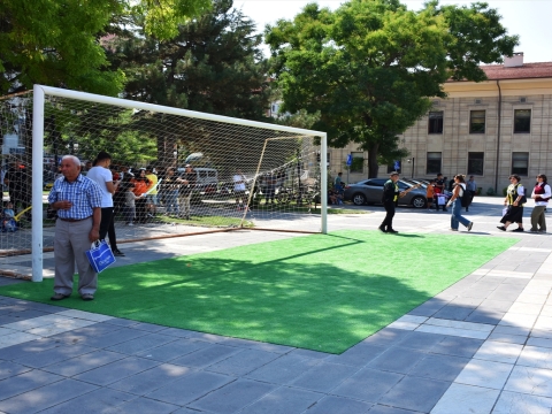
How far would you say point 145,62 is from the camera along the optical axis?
73.2 ft

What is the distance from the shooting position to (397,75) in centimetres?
2901

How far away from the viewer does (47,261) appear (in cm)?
979

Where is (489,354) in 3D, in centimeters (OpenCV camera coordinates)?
(187, 130, 505)

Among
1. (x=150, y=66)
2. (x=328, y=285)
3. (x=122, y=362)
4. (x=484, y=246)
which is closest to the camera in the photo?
(x=122, y=362)

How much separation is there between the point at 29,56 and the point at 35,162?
405 cm

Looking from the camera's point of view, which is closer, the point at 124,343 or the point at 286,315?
the point at 124,343

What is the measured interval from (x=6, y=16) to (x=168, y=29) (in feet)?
10.5

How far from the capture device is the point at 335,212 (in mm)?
23948

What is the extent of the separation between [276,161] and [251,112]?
712 cm

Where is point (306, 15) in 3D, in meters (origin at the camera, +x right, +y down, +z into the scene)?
(1.79, -11.33, 33.53)

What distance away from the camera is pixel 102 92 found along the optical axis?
12042 mm

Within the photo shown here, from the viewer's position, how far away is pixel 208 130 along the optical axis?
49.3 ft

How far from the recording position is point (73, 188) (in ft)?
21.5

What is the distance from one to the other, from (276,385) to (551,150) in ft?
151

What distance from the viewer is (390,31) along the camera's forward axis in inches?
1131

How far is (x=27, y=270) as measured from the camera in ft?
28.5

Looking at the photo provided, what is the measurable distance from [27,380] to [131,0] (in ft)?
33.7

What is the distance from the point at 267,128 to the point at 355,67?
55.2 feet

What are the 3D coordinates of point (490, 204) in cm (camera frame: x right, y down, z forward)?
(1202, -16, 3235)

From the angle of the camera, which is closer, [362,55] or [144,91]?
[144,91]

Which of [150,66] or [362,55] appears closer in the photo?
[150,66]

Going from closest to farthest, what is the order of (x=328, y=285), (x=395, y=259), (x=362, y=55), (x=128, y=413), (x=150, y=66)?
(x=128, y=413), (x=328, y=285), (x=395, y=259), (x=150, y=66), (x=362, y=55)
